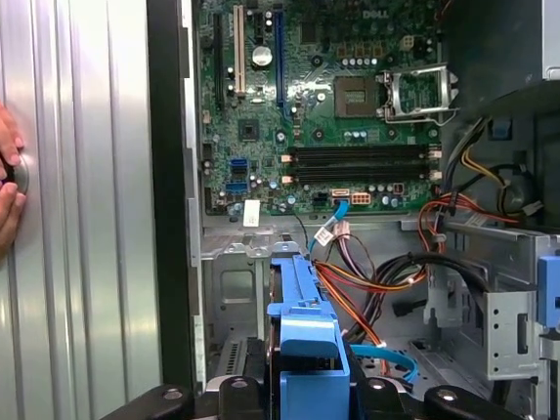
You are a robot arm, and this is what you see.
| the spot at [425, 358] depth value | 37.8 centimeters |
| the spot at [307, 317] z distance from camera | 12.9 centimeters |
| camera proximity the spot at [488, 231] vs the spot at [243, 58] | The spot at [488, 231] |
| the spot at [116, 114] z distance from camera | 41.3 centimeters |
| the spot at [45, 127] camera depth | 41.1 centimeters |
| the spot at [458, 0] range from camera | 36.7 centimeters |
